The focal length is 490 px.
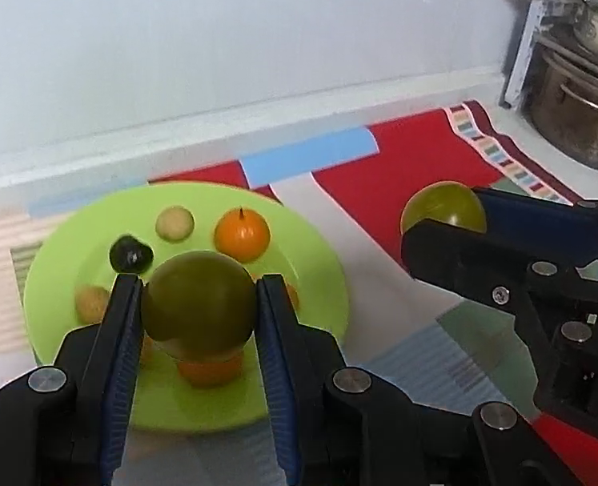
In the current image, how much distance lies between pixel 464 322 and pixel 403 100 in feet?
0.913

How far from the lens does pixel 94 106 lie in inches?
13.70

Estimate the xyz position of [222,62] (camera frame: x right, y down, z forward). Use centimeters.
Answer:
(-6.2, -15.1, 38.9)

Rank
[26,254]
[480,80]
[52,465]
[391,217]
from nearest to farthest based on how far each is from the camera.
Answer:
[52,465] → [26,254] → [391,217] → [480,80]

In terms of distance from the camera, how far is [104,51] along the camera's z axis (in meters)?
0.323

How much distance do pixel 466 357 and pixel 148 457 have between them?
0.221m

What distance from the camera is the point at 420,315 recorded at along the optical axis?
0.359 meters

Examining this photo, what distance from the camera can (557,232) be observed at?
14.5cm

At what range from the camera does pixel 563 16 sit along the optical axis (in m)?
0.575

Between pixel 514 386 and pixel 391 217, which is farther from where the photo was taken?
pixel 391 217

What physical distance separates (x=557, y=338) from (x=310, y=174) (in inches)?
15.11

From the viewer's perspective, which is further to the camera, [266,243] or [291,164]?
[291,164]

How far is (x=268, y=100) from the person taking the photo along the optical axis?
0.443 metres

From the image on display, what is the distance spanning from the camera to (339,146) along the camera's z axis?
19.24 inches

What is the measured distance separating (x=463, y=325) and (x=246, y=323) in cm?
28.3

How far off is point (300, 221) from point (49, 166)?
0.677 ft

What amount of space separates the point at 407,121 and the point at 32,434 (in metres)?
0.532

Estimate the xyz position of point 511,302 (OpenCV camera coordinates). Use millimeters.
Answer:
(54, 16, 115)

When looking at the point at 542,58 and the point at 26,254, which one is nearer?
the point at 26,254

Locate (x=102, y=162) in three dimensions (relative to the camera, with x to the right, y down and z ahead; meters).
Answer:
(-0.159, -0.064, 0.370)

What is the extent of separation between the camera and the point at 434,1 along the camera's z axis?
19.09 inches

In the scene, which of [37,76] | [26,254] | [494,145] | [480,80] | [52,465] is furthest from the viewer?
[480,80]

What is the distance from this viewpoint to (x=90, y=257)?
0.332 m
